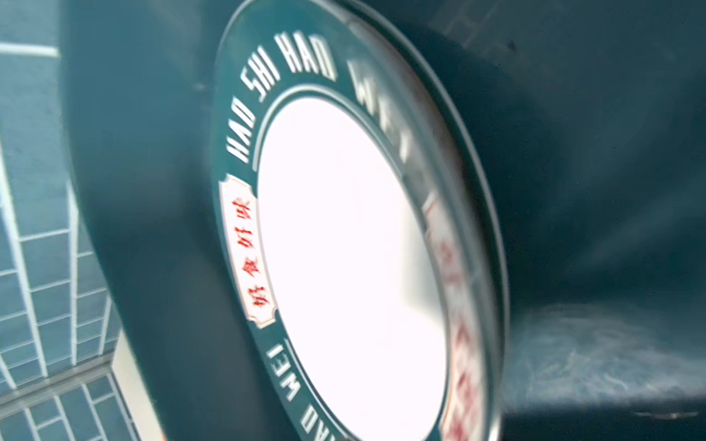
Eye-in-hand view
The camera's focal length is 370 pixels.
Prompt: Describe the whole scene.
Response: A round, plate-like object with a white center and a teal rim rests against a dark teal, shiny surface. Its rim carries white capital letters and red Chinese characters on pale panels. A tiled surface with light lines shows at the left, and parts of the picture are blurry.

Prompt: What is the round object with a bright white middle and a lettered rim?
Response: It looks like a plate with a decorated teal rim.

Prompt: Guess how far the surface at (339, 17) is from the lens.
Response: 9.9 centimeters.

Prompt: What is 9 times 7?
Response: 9 times 7 is 63.

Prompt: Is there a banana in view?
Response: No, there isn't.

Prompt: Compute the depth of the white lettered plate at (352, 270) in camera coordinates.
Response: 14.4 centimeters.

